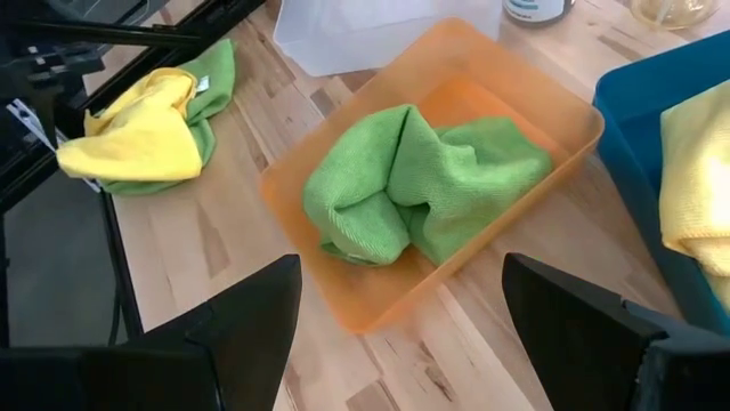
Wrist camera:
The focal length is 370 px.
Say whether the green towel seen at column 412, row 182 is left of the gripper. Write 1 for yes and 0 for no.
0
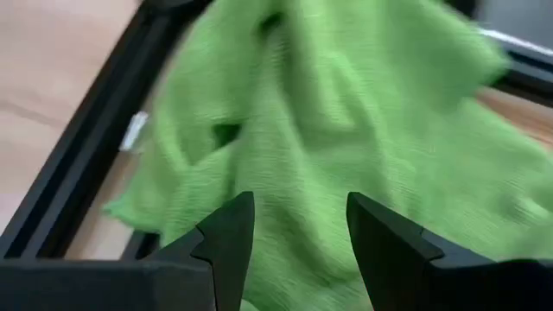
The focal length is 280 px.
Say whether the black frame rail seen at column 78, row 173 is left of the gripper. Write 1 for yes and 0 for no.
1
